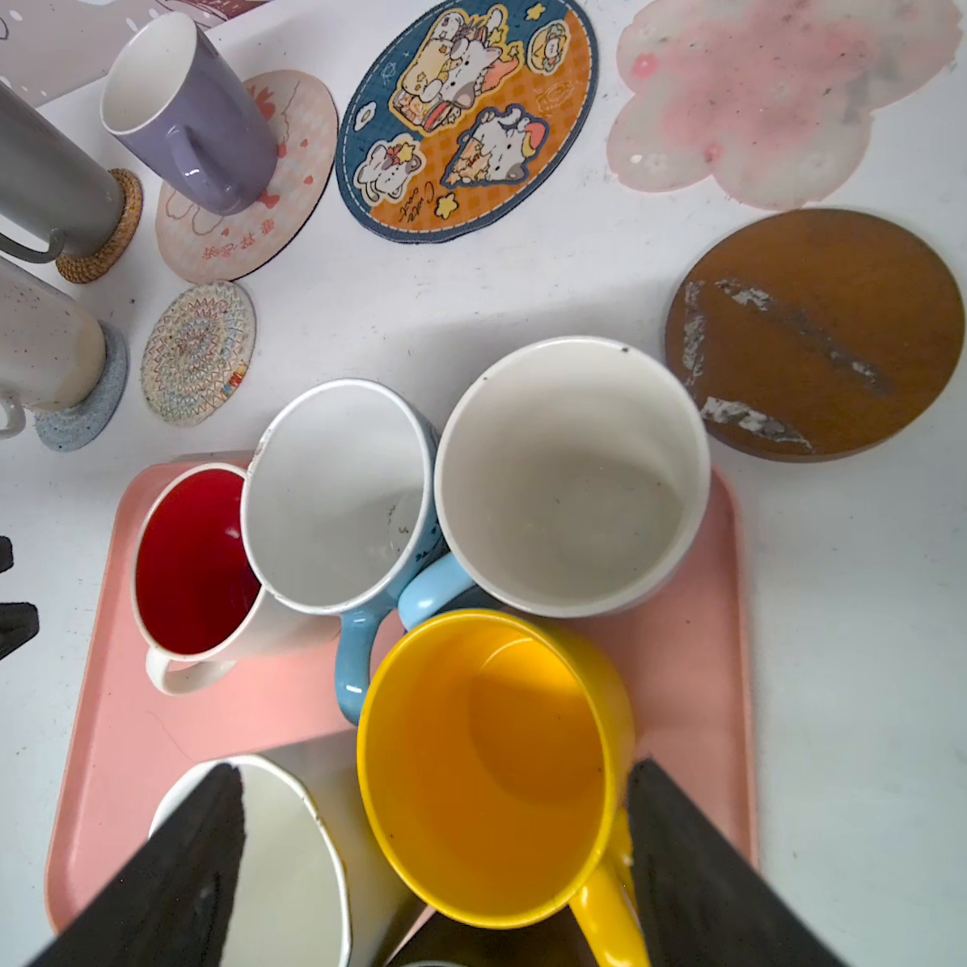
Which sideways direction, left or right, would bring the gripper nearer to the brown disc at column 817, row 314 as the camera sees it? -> right
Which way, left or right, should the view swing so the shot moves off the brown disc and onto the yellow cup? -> left
